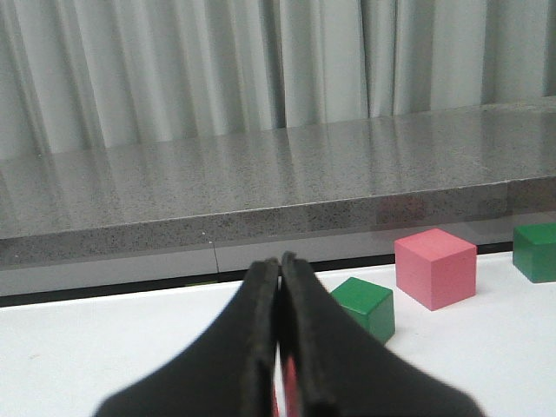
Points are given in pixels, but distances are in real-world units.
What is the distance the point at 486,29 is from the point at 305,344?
1140mm

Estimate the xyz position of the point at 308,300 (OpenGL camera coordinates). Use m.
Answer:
(0.007, -0.024, -0.093)

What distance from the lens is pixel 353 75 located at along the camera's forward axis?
1050 millimetres

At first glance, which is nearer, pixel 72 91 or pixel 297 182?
pixel 297 182

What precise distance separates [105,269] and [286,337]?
0.515m

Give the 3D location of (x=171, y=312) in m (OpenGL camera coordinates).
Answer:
(-0.128, -0.147, -0.511)

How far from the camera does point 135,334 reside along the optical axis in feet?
1.568

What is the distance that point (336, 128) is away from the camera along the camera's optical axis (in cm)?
101.4

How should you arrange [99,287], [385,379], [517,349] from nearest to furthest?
[385,379], [517,349], [99,287]

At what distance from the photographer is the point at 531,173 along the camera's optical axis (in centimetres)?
53.7

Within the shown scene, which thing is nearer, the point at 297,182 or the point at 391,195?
the point at 391,195

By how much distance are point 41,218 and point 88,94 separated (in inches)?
24.18

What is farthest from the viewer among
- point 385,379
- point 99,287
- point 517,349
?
point 99,287

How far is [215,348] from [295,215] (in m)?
0.460

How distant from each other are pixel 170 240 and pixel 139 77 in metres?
0.689

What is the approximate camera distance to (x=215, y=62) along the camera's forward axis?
41.07 inches

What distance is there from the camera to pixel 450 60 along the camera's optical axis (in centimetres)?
107.7

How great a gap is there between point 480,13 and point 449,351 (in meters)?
0.896

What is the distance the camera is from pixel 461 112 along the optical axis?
1004mm

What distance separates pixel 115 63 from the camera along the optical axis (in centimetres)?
109.7

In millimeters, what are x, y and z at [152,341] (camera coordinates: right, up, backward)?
(-136, -164, -462)

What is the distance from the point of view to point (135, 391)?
2.43 inches

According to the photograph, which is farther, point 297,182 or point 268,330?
point 297,182
